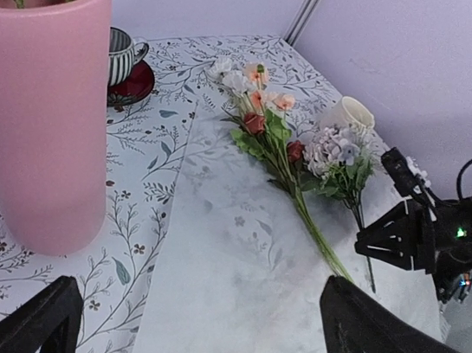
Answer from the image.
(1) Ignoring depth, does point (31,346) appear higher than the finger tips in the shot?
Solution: No.
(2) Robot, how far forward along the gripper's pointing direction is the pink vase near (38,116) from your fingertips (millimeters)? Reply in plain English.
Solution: Counting only the direction the gripper points, the pink vase near (38,116) is ahead of the jaw tips by 76mm.
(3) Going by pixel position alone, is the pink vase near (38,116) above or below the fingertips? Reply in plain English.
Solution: In the frame, the pink vase near (38,116) is above the fingertips.
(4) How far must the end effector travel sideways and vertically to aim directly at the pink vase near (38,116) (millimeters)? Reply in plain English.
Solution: Pointing the fingers straight at the pink vase near (38,116) calls for a shift of 89mm to the left and 40mm up.
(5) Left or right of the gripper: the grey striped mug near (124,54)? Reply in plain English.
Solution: Relative to the gripper, the grey striped mug near (124,54) is on the left.
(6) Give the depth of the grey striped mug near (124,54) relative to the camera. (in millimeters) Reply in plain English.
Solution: The grey striped mug near (124,54) sits 427mm from the camera.
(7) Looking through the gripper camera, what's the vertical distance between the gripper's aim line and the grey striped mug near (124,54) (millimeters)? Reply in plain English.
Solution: In the gripper's frame, the grey striped mug near (124,54)'s up/down displacement from the approach line is 32mm up.
